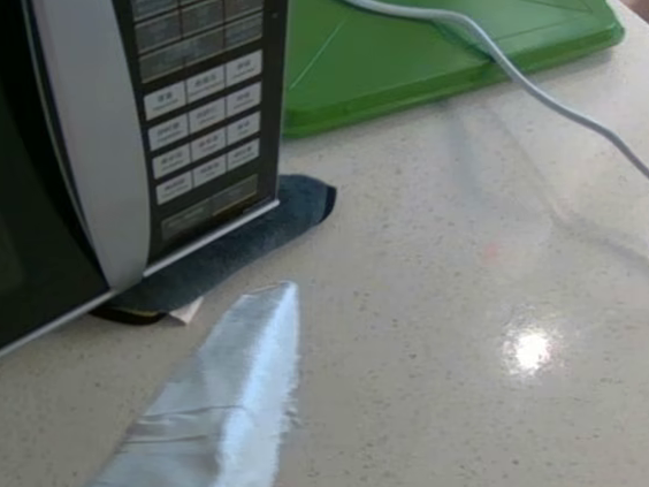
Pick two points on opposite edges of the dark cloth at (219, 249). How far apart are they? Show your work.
Real size ≈ 18.0 cm
Opposite edges: (107, 319), (326, 184)
Size in the image = √((326 - 107)² + (319 - 184)²) = 257 px
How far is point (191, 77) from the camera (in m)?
0.346
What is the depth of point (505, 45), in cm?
64.5
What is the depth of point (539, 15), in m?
0.675
